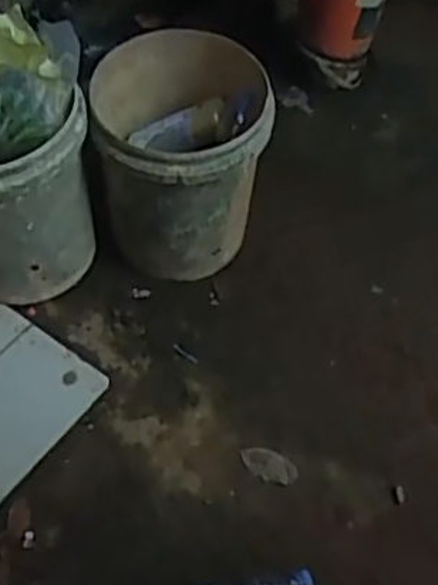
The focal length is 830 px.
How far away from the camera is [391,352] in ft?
5.204

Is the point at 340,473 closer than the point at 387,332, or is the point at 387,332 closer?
the point at 340,473

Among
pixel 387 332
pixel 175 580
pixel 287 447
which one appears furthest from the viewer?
pixel 387 332

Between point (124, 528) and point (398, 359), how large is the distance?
0.594 m

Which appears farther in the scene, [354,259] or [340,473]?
[354,259]

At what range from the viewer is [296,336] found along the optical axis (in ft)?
5.219

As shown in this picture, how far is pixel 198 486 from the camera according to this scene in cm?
141.8

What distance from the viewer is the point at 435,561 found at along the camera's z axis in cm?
135.6

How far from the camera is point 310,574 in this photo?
1.294 m

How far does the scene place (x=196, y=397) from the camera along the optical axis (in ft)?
5.023

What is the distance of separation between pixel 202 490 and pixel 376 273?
2.032 feet

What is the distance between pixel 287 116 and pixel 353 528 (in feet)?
3.494

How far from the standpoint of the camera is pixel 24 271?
1505mm

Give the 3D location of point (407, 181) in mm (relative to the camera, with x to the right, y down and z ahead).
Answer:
(450, -266, 1994)

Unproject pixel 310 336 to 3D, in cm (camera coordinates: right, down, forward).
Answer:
(17.5, 8.4, 159.4)

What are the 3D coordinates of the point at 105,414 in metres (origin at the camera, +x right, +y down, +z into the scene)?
(-0.204, 0.220, 1.487)

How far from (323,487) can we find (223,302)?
1.380ft

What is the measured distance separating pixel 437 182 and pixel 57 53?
1046 mm

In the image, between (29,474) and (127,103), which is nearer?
(29,474)

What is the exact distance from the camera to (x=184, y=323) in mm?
1615

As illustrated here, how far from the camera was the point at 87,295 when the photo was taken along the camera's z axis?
162.0 centimetres

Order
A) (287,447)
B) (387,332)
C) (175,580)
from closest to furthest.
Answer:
(175,580), (287,447), (387,332)

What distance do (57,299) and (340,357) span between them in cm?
55.6
